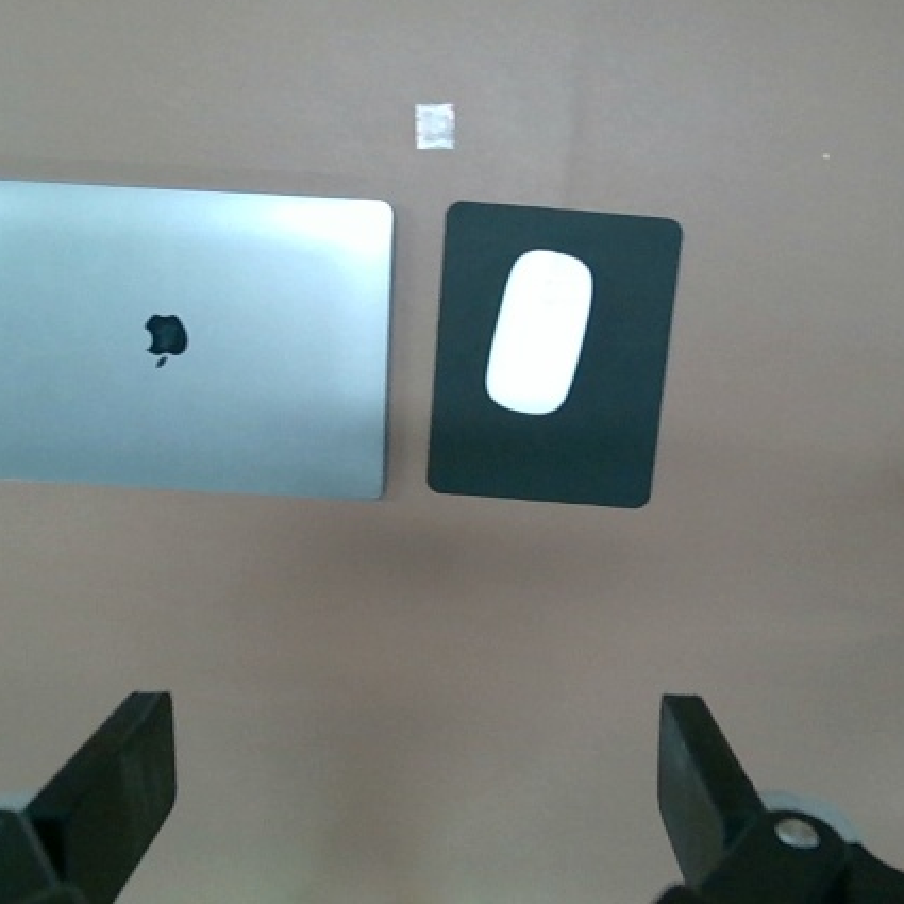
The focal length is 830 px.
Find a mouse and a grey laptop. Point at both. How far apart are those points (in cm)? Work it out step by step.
Mouse: at (545, 298), depth: about 57.6 cm
Grey laptop: at (158, 335), depth: about 57.5 cm
Difference across the image: about 27.2 cm
Depth difference = 57.6 - 57.5 = 0.1 cm
Distance = sqrt(difference across the image^2 + depth difference^2) = sqrt(27.2^2 + 0.1^2) = 27.2 cm
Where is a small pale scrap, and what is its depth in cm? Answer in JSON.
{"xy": [432, 115], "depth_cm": 55.4}
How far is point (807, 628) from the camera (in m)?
0.62
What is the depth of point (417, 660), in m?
0.63
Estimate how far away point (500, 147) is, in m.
0.56
